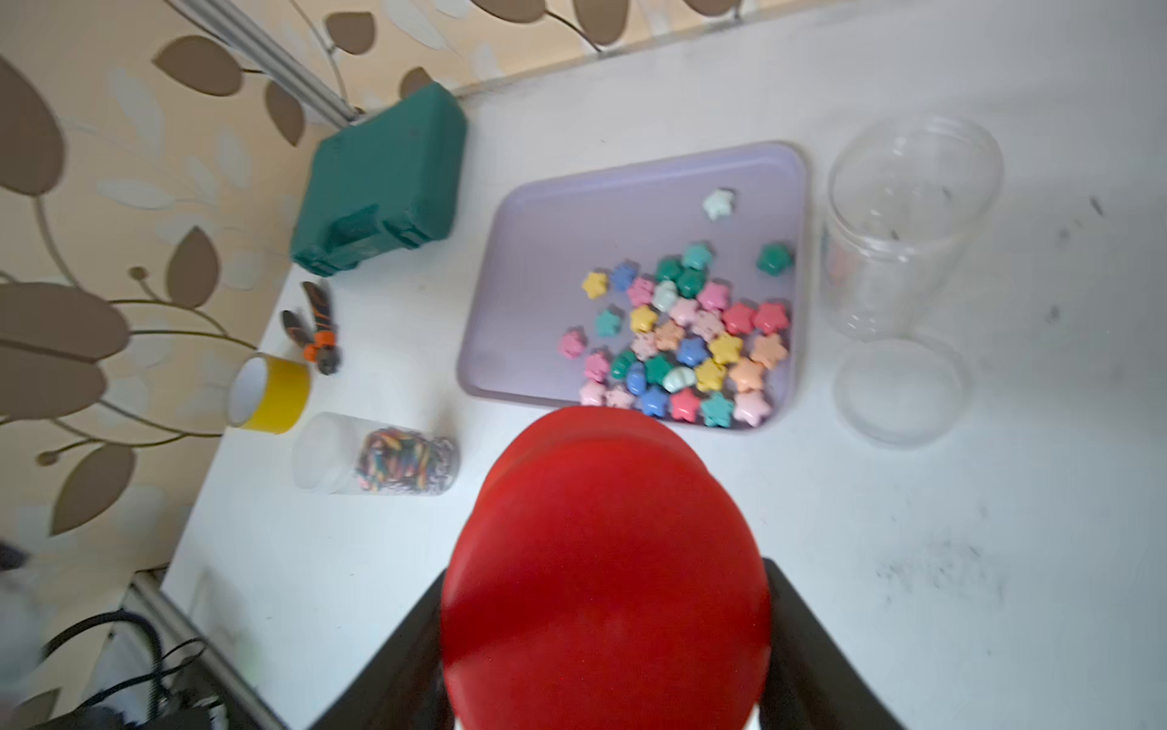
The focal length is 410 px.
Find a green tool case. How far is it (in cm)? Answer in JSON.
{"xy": [383, 184], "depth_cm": 49.8}
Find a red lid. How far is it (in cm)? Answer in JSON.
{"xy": [605, 594], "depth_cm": 7.2}
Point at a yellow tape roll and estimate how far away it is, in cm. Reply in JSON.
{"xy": [273, 381], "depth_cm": 50.1}
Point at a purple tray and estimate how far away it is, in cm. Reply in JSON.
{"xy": [577, 224], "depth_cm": 40.8}
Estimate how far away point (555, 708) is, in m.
0.07
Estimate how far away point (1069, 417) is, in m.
0.22
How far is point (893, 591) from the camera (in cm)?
22.9
